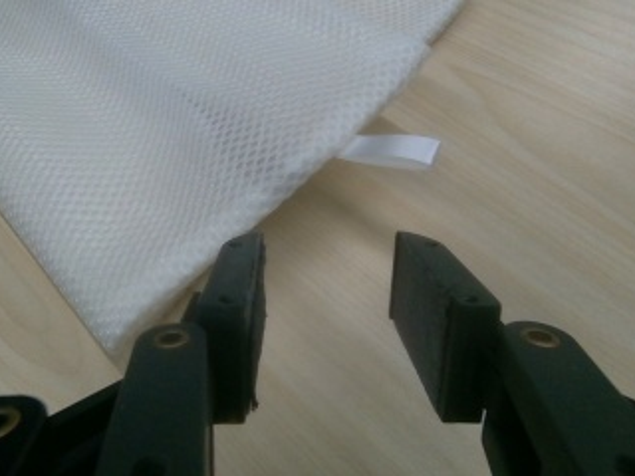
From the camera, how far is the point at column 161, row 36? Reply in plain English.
Close to 20.5 centimetres.

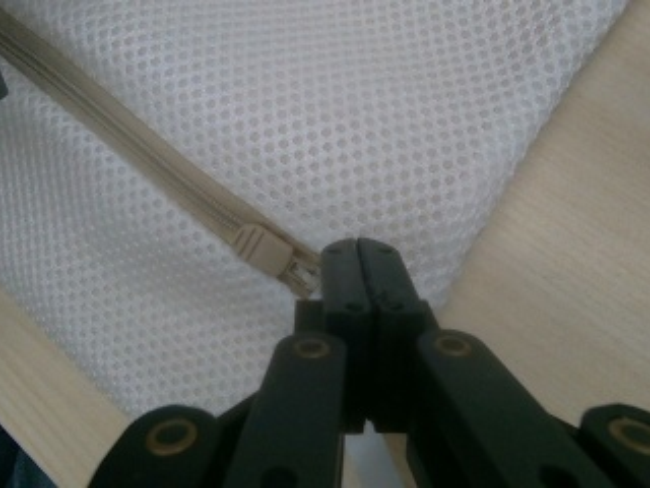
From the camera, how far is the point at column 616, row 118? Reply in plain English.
Close to 12.1 centimetres.

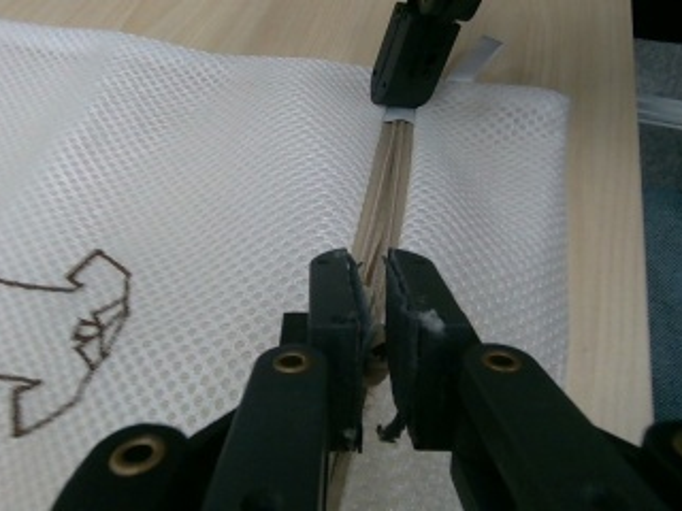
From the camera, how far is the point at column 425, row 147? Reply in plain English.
Close to 19.2 centimetres.

